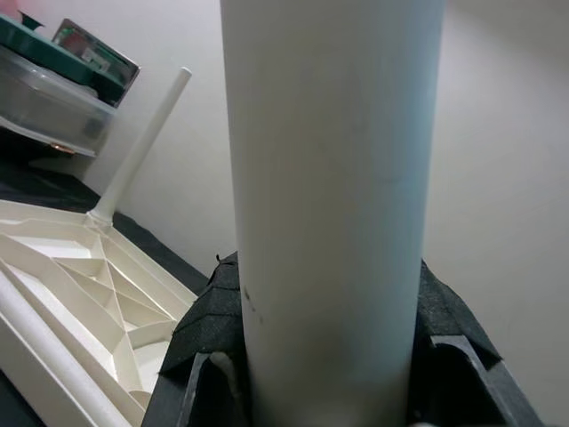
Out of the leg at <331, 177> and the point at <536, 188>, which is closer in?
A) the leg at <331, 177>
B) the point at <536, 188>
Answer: A)
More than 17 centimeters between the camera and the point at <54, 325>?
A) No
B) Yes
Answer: B)
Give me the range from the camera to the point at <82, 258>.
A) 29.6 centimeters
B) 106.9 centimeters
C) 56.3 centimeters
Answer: C)
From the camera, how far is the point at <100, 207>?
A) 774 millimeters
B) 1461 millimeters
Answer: A)
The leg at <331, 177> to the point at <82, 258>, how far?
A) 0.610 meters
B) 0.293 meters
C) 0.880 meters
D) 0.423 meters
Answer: A)
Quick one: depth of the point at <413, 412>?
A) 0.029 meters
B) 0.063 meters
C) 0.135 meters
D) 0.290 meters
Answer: B)
